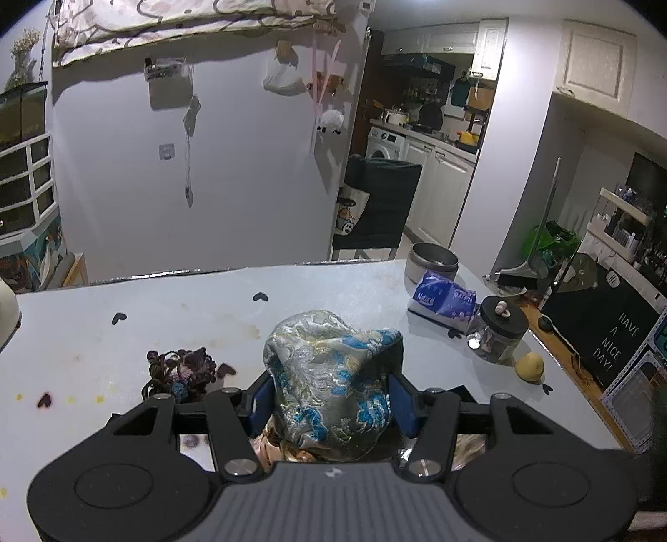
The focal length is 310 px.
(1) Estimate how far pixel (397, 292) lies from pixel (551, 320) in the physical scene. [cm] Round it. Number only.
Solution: 138
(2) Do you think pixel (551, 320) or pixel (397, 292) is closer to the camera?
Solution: pixel (397, 292)
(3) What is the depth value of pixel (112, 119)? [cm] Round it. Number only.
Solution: 70
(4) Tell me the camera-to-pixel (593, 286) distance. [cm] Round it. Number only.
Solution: 116
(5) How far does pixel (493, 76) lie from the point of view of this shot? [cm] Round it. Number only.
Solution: 137
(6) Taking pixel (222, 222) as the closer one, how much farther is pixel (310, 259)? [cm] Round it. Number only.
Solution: 25
